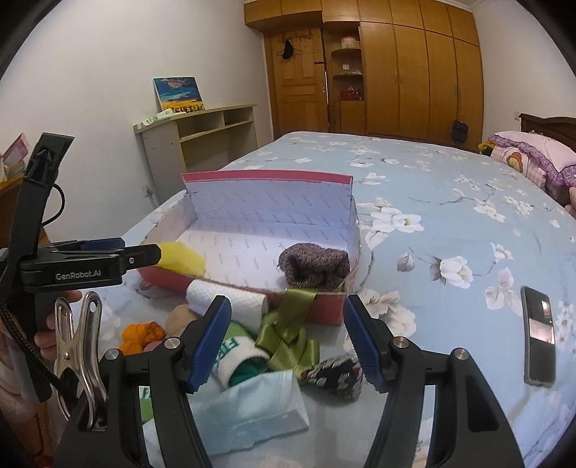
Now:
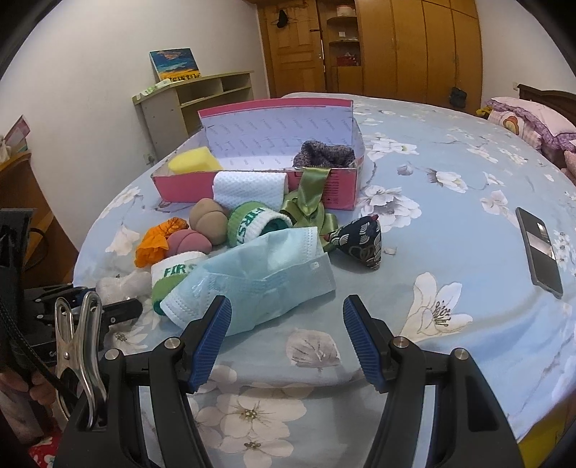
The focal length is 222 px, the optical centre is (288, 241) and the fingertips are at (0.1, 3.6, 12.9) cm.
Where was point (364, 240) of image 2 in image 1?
[342, 386]
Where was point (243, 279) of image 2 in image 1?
[214, 426]
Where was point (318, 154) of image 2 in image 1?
[304, 269]
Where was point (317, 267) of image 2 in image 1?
[288, 417]
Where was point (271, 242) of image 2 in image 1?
[242, 392]
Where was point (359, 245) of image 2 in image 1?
[337, 390]
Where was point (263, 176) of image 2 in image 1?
[240, 294]
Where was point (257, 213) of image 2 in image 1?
[230, 348]
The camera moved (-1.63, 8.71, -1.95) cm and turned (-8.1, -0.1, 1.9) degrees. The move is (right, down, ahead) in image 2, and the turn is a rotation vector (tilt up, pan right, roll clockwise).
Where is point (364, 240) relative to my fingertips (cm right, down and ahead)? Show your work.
Match in image 1: (342, 386)
Lens distortion: too large to triangulate
Estimated depth ≈ 16.9 cm
Right of the camera ≈ 6.0 cm
Down from the camera ≈ -0.1 cm
Offset = (right, down, depth) - fingertips = (6.0, -0.1, 16.9) - (0.1, 3.6, 12.9) = (5.9, -3.7, 4.0) cm
Would the fingertips close on that exact spot? no
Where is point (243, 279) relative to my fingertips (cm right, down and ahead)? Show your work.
Match in image 1: (214, 426)
Lens distortion: too large to triangulate
Estimated depth ≈ 14.1 cm
Right of the camera = (x - centre x) × depth / focal length = (243 - 288) × 14.1 / 222 = -2.9 cm
Down from the camera = (y - centre y) × depth / focal length = (279 - 241) × 14.1 / 222 = 2.4 cm
Offset = (right, down, depth) - fingertips = (-2.9, 2.4, 14.1) - (0.1, 3.6, 12.9) = (-3.0, -1.2, 1.2) cm
Would the fingertips close on that exact spot? maybe
